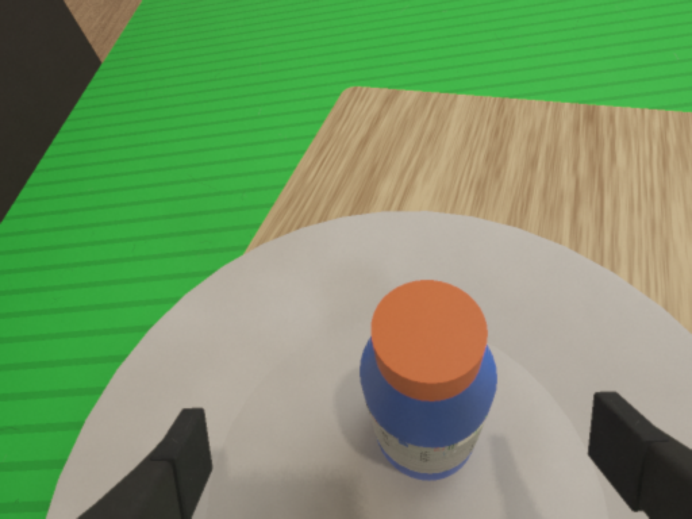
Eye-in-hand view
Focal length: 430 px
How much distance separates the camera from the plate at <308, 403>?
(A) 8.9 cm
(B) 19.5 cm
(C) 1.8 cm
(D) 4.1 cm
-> (B)
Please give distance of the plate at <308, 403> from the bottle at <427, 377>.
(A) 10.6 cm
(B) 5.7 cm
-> (A)
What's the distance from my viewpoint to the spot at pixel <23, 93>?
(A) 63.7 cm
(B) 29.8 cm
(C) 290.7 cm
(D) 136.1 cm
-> (A)
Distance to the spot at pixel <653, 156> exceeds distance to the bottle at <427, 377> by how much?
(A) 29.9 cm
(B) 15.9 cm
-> (B)
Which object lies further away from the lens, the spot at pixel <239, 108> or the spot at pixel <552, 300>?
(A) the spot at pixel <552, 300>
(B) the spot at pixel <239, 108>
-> (B)
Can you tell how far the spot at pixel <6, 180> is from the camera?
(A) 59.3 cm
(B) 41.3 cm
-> (A)
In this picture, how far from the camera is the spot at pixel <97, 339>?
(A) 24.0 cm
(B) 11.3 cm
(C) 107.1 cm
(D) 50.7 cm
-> (A)
